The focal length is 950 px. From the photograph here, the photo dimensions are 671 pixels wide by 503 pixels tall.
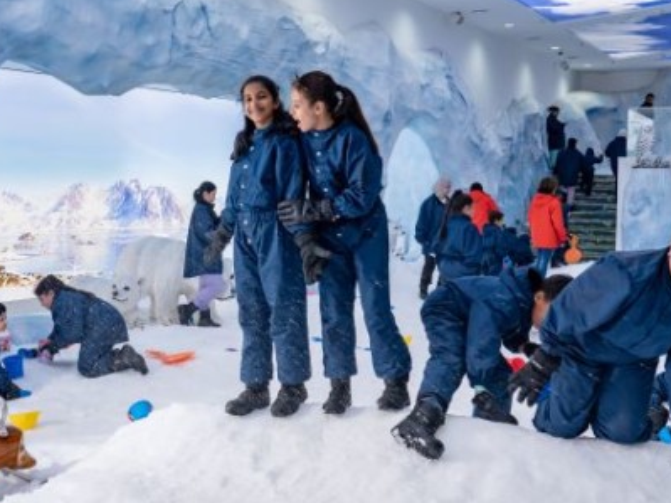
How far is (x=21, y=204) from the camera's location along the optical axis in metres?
10.6

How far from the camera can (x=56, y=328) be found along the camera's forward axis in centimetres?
708

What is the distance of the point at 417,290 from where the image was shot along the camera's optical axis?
42.2ft

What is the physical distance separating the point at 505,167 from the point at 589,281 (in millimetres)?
15197

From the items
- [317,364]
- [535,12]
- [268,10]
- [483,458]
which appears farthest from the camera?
[535,12]

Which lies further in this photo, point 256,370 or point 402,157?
point 402,157

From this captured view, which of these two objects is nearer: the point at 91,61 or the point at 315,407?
the point at 315,407

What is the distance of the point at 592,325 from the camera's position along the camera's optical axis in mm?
3483

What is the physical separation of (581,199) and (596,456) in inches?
670

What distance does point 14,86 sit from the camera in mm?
10424

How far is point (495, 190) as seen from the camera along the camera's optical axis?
1755 centimetres

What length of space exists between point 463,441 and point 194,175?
31.4 feet

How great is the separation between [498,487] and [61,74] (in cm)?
605

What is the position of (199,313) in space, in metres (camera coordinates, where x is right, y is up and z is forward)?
(-1.36, -0.62, 9.39)

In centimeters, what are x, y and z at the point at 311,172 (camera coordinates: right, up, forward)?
(-10, 34, 411)

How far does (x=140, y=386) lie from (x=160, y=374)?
416 mm

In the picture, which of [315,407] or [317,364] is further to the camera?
[317,364]

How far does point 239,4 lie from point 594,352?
283 inches

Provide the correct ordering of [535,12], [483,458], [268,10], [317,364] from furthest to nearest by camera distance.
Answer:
[535,12] > [268,10] > [317,364] > [483,458]

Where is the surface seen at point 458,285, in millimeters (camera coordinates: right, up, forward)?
(505, -138, 4065)

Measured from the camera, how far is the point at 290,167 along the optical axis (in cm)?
404

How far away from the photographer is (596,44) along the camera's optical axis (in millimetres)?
19471

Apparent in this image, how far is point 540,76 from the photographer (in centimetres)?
2046
